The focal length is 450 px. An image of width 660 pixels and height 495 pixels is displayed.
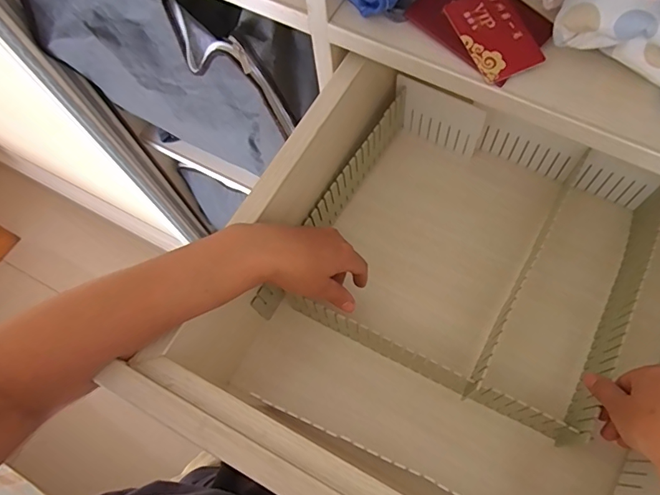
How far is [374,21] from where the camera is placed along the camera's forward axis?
0.405 metres

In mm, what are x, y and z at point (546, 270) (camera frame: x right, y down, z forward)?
(258, 28, 512)

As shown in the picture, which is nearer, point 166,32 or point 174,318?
point 174,318

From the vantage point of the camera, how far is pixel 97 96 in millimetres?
794

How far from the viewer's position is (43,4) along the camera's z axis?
0.650m

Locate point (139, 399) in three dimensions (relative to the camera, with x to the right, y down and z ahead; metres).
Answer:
(-0.133, 0.108, 0.318)

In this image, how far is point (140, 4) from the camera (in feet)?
2.133

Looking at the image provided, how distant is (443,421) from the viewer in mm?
518

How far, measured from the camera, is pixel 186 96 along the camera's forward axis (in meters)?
0.674

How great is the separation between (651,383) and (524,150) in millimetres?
324

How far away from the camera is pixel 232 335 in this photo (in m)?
0.495

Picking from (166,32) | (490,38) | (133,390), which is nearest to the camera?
(133,390)

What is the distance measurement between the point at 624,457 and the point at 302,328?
1.199 ft

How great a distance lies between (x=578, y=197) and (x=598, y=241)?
6.2 centimetres

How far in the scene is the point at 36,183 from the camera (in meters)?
1.603

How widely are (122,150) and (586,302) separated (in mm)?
807

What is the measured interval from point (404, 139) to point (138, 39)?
397mm

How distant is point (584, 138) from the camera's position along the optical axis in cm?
34.9

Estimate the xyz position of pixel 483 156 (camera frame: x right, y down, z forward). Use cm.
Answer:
(20.0, -11.7, 57.3)

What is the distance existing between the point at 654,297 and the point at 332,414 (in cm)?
40.1

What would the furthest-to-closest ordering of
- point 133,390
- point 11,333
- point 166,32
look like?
point 166,32, point 133,390, point 11,333

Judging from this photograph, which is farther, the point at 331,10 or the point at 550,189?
the point at 550,189

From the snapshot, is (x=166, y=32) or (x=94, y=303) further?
(x=166, y=32)
